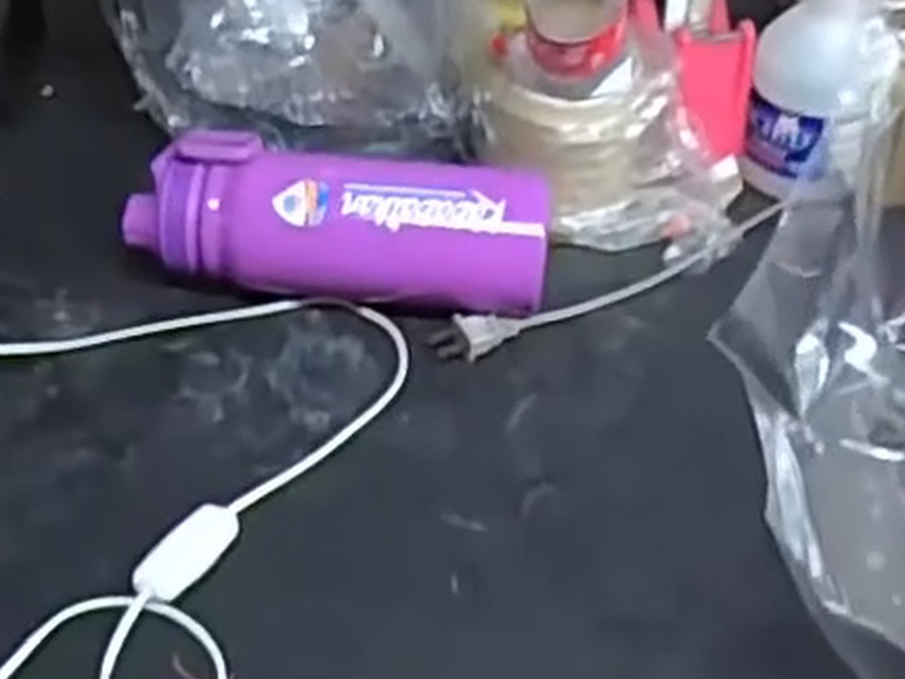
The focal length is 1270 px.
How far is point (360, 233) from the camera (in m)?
0.678
